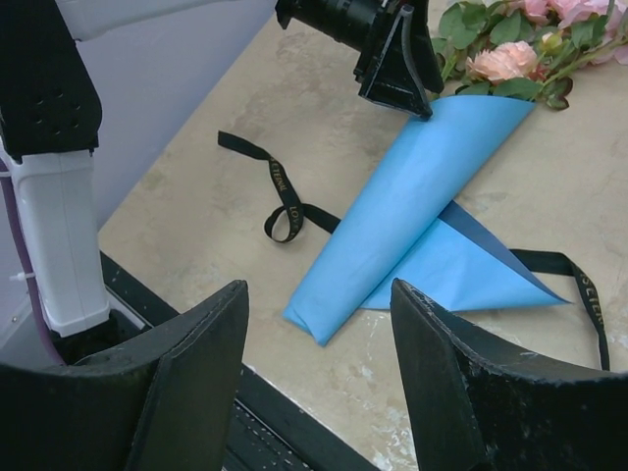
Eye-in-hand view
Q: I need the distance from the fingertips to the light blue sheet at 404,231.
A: 30.8 centimetres.
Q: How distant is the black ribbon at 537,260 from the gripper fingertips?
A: 35.0 centimetres.
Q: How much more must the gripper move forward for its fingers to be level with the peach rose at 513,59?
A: 37.6 centimetres.
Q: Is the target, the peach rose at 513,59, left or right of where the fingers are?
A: Right.
